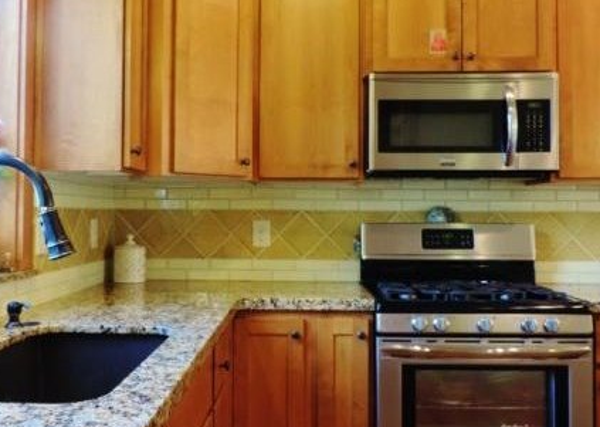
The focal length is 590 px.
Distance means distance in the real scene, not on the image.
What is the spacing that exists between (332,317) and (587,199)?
1424mm

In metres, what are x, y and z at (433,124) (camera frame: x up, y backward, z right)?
(0.36, -2.42, 0.53)

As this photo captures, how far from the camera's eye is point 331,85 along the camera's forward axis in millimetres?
2460

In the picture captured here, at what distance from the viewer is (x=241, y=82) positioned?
91.7 inches

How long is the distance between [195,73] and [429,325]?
1261 mm

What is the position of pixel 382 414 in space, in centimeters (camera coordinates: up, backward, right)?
(-71, -214, 29)

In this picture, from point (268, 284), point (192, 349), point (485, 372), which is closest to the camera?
point (192, 349)

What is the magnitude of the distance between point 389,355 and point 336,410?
29 cm

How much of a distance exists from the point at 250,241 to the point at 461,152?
1012 millimetres

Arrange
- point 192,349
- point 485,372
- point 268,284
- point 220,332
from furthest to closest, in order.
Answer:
1. point 268,284
2. point 485,372
3. point 220,332
4. point 192,349

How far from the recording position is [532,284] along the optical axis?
2650 mm

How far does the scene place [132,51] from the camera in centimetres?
200

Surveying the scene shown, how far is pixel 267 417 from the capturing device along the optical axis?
2.18 metres

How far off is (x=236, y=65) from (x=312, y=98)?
35 cm

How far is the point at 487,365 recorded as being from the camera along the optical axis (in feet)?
6.99

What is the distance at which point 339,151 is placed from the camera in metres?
2.46

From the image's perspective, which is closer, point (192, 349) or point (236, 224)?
point (192, 349)

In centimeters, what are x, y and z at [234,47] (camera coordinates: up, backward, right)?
(65, -231, -26)

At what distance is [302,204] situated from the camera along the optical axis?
2.76 metres

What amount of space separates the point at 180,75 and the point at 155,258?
95 centimetres

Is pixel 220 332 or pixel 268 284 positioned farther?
pixel 268 284

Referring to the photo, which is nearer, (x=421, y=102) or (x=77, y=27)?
(x=77, y=27)

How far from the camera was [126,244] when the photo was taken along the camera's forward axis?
259cm
